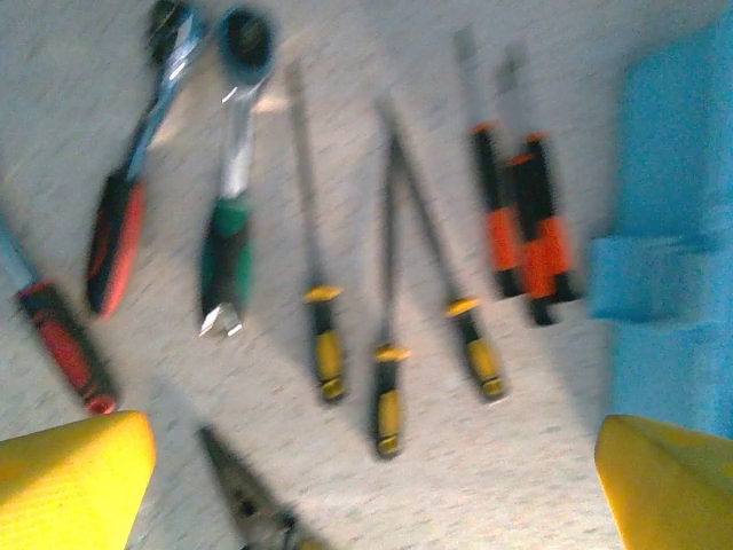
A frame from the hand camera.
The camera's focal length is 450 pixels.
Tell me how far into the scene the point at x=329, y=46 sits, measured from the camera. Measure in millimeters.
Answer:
224 millimetres
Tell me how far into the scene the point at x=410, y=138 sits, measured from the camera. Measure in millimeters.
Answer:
236 millimetres
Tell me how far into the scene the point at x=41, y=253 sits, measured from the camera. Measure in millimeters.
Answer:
204 millimetres
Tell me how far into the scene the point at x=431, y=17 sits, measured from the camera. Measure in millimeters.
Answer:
233 millimetres
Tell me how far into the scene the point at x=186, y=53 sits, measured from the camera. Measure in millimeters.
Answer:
195 millimetres
